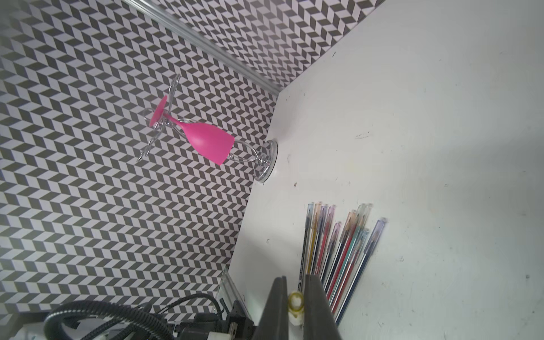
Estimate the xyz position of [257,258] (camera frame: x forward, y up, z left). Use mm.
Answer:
(494, -195, 75)

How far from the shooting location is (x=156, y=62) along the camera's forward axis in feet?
1.957

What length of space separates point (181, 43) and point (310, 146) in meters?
0.564

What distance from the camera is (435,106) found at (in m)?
0.238

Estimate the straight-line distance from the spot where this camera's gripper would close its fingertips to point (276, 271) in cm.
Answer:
33.6

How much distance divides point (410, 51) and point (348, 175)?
0.202m

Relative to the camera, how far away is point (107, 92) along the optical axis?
54.5 centimetres

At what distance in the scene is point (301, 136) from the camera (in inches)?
19.57

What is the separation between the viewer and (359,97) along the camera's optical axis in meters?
0.356

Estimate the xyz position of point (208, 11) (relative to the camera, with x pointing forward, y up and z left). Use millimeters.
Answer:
(562, 461, 232)

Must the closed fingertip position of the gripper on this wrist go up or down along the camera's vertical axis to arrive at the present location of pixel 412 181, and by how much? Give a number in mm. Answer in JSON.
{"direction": "up", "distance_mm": 48}

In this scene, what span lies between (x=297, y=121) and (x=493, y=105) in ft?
1.325

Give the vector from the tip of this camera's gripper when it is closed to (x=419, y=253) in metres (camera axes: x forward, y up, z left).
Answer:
(0.109, -0.025, -0.142)

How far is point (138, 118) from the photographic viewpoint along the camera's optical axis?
22.87 inches

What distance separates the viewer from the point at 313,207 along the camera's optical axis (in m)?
0.367

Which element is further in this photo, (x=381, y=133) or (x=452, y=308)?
(x=381, y=133)

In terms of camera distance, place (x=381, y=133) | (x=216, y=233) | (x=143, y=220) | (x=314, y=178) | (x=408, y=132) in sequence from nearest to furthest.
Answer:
(x=408, y=132) → (x=381, y=133) → (x=314, y=178) → (x=143, y=220) → (x=216, y=233)

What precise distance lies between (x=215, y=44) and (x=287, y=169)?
1.674 ft

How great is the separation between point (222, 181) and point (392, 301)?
619mm

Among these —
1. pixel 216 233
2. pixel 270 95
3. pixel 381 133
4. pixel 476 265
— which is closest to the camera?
pixel 476 265

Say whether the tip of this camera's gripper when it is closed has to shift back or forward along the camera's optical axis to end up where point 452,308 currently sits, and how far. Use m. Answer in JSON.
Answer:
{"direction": "forward", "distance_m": 0.076}

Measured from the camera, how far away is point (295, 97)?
61.2cm

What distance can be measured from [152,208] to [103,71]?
1.281ft

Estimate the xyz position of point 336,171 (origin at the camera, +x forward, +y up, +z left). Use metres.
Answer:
(0.346, 0.011, -0.091)

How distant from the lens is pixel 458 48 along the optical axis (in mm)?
237

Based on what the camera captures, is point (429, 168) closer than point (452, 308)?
No

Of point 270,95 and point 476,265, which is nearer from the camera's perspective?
point 476,265
